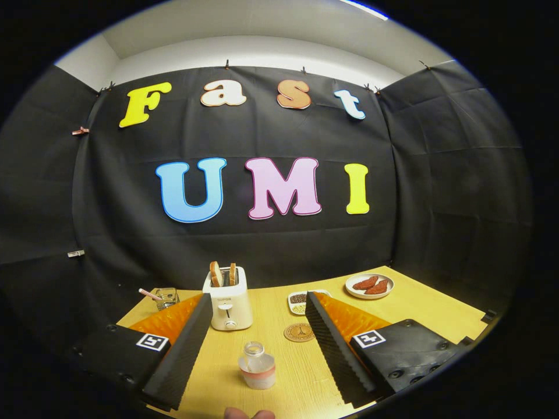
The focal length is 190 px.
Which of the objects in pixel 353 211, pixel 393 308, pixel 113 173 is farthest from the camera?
pixel 353 211

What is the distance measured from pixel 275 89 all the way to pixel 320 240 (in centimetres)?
95.0

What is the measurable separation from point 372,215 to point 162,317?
1.134m

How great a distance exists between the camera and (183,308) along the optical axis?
0.338 feet

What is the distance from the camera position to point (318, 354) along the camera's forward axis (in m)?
0.319

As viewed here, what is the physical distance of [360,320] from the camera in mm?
90

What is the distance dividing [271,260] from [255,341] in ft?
1.545

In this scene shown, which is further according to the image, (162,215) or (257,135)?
(257,135)

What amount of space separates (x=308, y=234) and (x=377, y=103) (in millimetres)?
1282

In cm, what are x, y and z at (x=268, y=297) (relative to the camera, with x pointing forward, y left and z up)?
(63.9, 3.4, -37.5)

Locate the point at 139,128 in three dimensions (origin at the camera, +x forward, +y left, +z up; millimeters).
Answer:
(647, 648, 456)

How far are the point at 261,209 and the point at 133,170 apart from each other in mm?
620

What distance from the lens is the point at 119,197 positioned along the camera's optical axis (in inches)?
24.20

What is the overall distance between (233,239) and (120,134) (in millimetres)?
830

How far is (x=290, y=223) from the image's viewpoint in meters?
0.850

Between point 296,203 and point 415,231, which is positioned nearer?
point 296,203

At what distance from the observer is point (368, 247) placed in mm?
1027

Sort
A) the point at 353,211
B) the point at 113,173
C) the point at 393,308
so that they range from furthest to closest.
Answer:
the point at 353,211 → the point at 113,173 → the point at 393,308

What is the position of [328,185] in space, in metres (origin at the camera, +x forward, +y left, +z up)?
(0.923, -0.243, 0.138)

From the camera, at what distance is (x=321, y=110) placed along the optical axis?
0.936m

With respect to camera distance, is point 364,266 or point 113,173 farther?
point 364,266

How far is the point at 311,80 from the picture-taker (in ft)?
3.043

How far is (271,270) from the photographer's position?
32.50 inches
